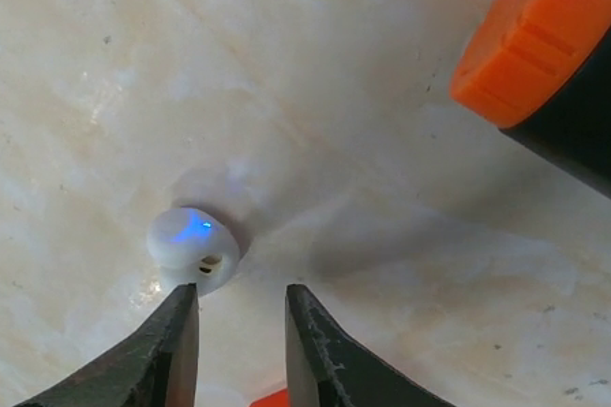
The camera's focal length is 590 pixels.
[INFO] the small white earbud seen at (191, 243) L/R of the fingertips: left
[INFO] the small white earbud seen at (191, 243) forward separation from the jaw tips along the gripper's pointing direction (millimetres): 8
